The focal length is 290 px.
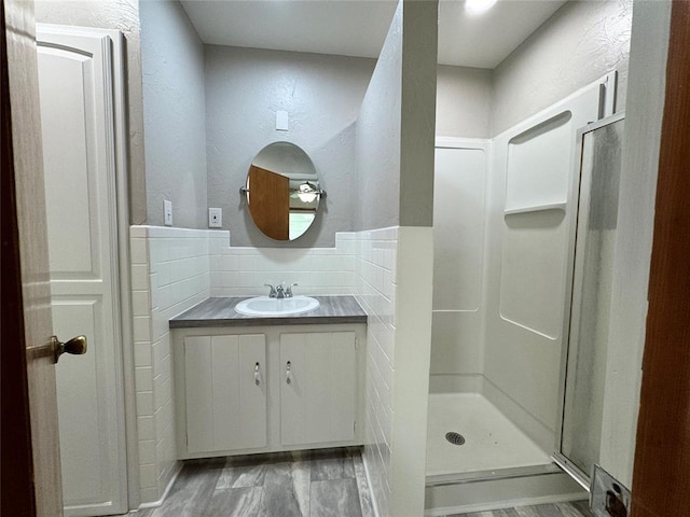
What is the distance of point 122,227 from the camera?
1204 millimetres

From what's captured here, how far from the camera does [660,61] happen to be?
0.92ft

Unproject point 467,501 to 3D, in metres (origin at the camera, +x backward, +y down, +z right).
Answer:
(-1.34, 1.11, 0.56)

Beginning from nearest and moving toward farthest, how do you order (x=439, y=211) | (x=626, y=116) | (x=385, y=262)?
(x=626, y=116) → (x=385, y=262) → (x=439, y=211)

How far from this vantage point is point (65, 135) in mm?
1133

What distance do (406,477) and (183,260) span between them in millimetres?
1445

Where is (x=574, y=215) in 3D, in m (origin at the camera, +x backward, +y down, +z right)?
(-1.39, -0.20, 1.08)

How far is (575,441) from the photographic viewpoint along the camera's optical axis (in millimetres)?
1365

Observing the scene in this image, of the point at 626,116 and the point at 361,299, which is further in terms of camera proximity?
the point at 361,299

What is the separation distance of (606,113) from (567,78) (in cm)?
35

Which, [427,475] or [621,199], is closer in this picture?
[621,199]

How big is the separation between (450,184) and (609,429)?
78.1 inches

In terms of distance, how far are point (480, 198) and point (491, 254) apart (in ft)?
1.37

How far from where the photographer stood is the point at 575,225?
1385 millimetres

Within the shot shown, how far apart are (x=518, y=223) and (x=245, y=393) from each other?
191cm

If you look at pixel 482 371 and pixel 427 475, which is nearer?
pixel 427 475

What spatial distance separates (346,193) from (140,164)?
1.22 m

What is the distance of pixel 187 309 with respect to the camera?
63.6 inches

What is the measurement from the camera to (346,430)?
5.27 feet

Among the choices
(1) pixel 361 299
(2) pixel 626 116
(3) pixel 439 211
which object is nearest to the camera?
(2) pixel 626 116

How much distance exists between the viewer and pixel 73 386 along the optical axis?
122cm

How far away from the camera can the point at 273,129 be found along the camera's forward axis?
1966 millimetres

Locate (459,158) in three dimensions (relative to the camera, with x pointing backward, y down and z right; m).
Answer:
(-2.12, -0.72, 0.83)
